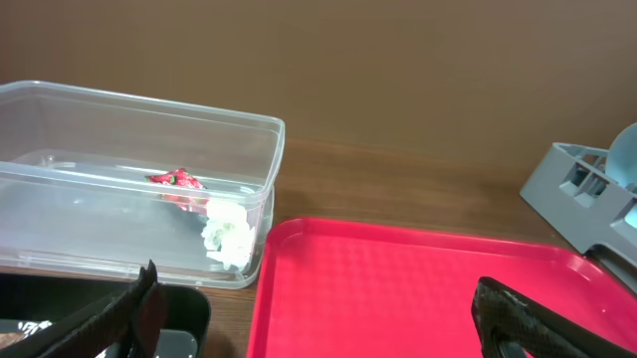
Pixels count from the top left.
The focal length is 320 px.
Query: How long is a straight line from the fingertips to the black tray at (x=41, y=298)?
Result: That's about 25.0 cm.
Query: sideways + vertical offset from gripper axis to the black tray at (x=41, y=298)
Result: It's 20.2 cm left and 10.8 cm down in the gripper's frame.
